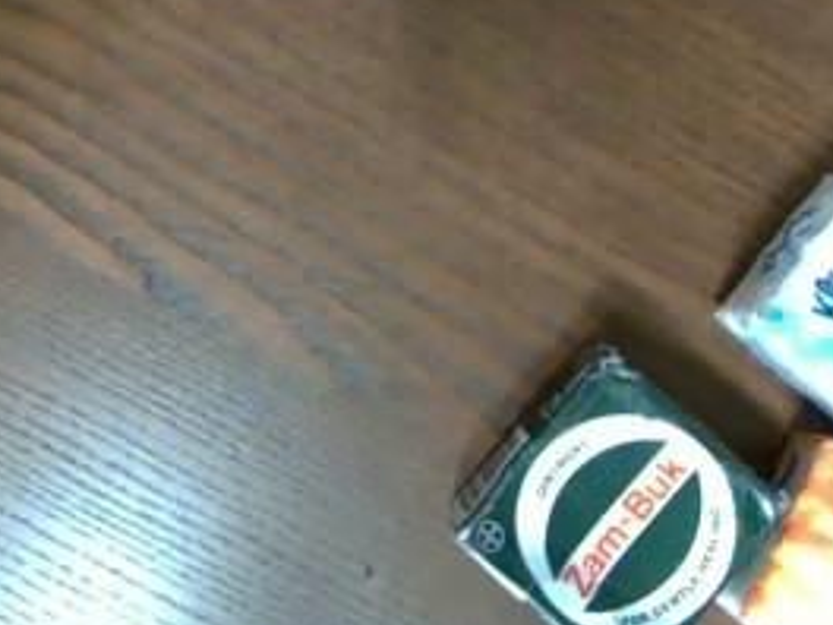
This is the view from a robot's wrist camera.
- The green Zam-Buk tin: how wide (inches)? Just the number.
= 2.6
